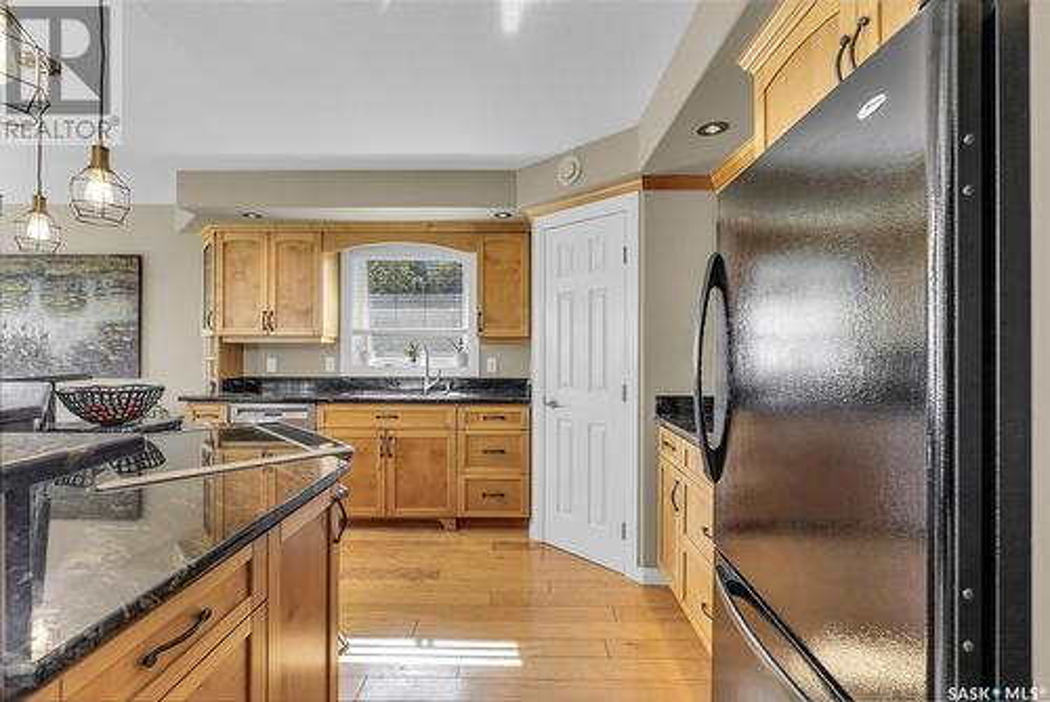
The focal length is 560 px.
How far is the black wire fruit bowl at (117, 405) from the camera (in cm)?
186.0
